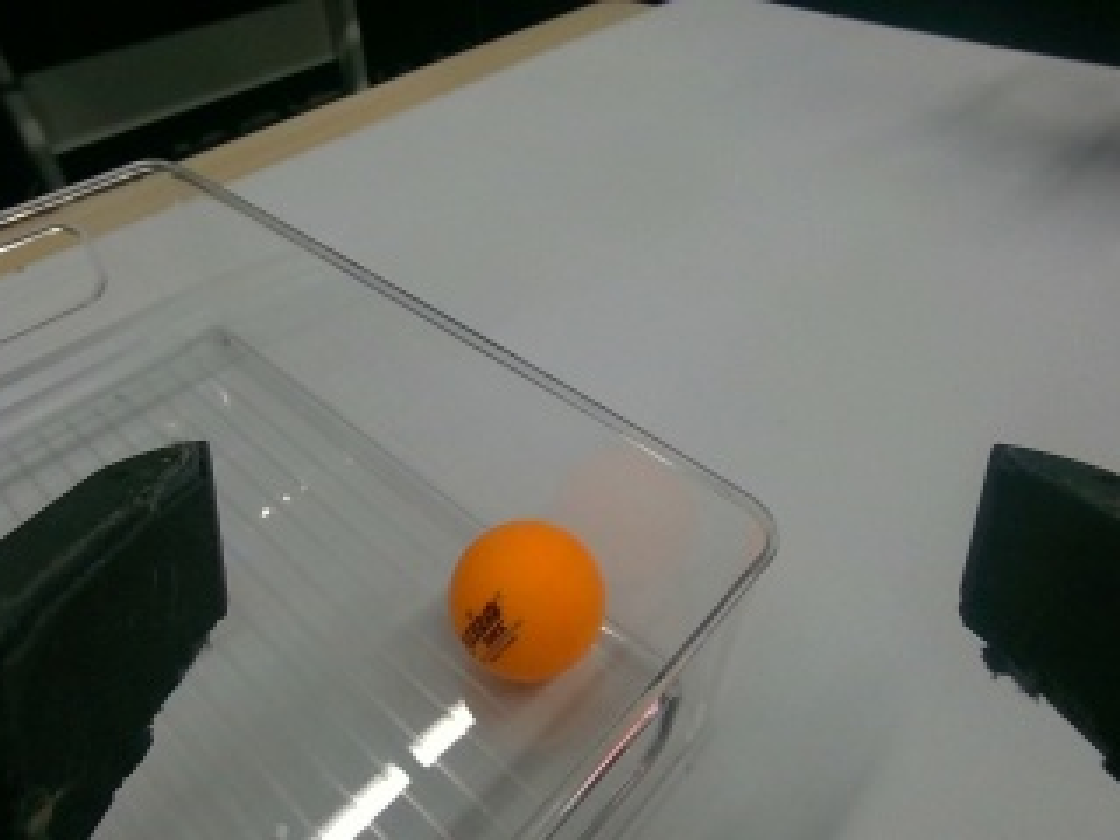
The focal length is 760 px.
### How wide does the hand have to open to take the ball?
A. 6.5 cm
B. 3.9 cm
B.

